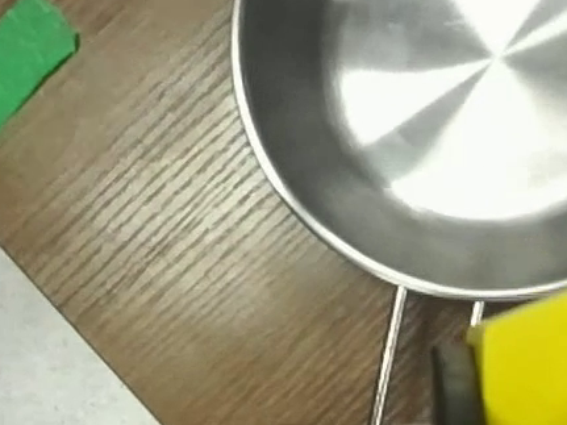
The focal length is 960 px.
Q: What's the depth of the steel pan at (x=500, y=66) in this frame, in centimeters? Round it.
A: It's roughly 27cm from the lens.
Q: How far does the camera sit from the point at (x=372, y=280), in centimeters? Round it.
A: Roughly 27cm from the viewpoint.
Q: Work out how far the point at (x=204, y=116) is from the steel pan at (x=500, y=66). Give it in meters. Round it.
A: Around 0.09m.
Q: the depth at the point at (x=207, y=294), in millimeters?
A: 281mm, roughly.
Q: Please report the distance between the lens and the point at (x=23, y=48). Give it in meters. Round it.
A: I'd estimate 0.30m.
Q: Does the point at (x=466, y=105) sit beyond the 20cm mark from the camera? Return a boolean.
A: true
